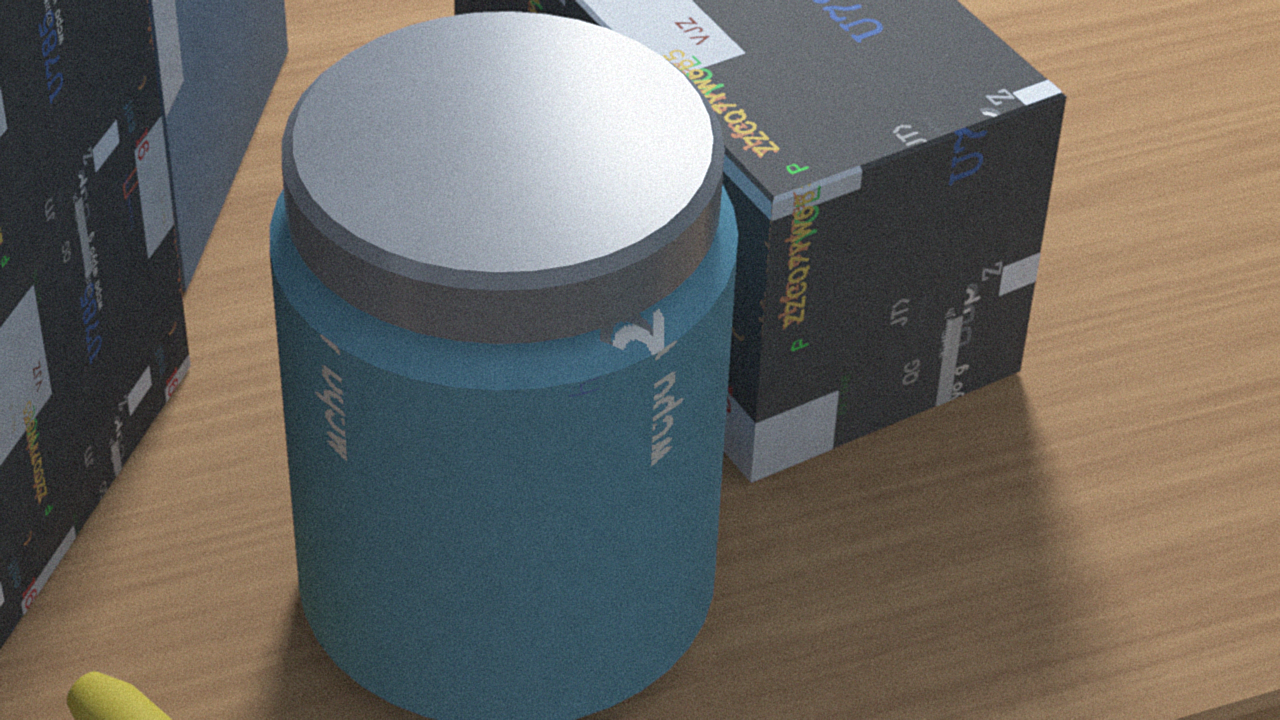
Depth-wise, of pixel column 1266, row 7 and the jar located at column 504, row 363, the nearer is the jar located at column 504, row 363.
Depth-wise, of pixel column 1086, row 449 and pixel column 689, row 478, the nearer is pixel column 689, row 478.
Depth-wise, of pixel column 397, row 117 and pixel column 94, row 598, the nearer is pixel column 397, row 117.
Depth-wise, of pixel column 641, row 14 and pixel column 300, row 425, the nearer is pixel column 300, row 425.
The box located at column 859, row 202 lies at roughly 49.5cm from the camera.
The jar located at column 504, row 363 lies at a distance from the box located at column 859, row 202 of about 10.1cm.
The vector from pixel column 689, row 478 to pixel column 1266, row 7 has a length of 26.6cm.
